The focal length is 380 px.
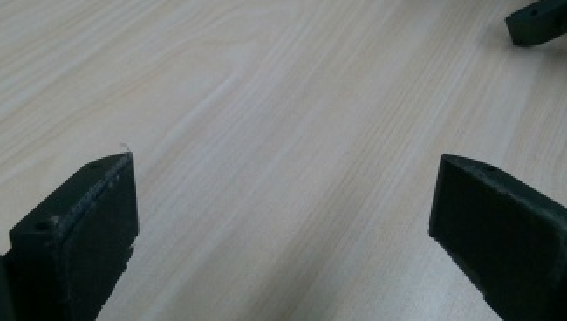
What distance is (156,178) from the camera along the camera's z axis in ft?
0.485

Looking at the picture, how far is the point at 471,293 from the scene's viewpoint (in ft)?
0.467

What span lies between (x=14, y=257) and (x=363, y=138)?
13.9 centimetres

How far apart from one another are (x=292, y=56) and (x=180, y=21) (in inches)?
2.45

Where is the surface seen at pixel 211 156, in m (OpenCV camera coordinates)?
(-0.030, -0.002, 0.156)

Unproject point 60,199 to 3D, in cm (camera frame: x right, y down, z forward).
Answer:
(-4.2, 0.7, 6.8)

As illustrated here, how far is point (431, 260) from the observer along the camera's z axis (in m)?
0.146

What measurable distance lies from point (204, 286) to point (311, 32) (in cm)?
13.9

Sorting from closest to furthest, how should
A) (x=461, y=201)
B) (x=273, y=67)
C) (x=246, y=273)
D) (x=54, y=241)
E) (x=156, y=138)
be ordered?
(x=54, y=241)
(x=461, y=201)
(x=246, y=273)
(x=156, y=138)
(x=273, y=67)

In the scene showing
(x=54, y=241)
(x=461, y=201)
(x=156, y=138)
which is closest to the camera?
(x=54, y=241)

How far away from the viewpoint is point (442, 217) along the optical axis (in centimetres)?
9.4

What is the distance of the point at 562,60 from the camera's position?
21.2cm

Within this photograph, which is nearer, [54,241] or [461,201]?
[54,241]

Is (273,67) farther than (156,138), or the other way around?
(273,67)

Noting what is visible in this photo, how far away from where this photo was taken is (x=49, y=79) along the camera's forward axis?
16.5cm

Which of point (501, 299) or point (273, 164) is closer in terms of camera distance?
point (501, 299)

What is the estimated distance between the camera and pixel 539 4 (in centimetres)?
19.3

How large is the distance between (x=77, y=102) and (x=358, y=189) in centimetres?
12.8

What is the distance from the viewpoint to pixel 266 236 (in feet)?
0.467

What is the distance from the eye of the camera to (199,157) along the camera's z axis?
155 mm

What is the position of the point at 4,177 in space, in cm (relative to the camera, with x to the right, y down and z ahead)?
(-11.0, 0.7, 14.0)

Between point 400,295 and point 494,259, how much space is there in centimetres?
6.5
